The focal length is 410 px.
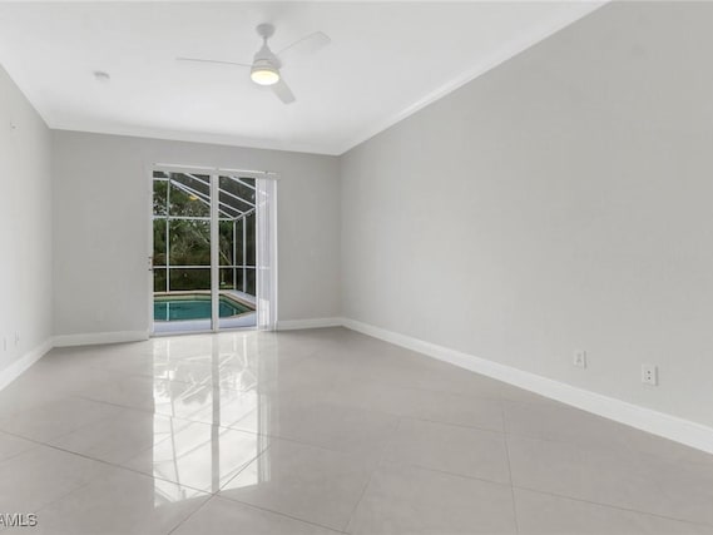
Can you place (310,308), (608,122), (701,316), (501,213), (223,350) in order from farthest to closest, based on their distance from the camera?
(310,308) → (223,350) → (501,213) → (608,122) → (701,316)

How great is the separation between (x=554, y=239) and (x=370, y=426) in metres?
1.84

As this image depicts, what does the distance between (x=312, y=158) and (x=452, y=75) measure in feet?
9.32

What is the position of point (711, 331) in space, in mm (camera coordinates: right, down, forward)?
(1842, 332, 2175)

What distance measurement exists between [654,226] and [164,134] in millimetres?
5334

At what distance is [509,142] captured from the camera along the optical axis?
335cm

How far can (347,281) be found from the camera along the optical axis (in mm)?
6108

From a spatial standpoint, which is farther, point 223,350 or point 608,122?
point 223,350

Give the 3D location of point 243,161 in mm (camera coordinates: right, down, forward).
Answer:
(-1595, -1504, 5814)

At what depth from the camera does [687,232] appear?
226cm

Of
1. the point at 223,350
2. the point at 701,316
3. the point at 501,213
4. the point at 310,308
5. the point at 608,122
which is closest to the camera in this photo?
the point at 701,316

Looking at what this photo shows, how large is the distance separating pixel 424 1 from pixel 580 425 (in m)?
2.86

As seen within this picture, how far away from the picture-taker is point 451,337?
13.2 ft

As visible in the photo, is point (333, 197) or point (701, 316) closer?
point (701, 316)

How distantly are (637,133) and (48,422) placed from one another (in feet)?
13.1

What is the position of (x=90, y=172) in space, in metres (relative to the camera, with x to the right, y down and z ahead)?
(-3.27, -1.17, 5.03)

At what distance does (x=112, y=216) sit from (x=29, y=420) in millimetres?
3186

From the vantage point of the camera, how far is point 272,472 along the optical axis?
192 cm

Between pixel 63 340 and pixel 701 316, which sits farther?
pixel 63 340

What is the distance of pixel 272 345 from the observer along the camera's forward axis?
16.2 feet

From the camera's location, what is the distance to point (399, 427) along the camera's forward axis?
247 cm

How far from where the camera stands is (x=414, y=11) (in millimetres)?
2824

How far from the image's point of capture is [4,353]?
331 centimetres
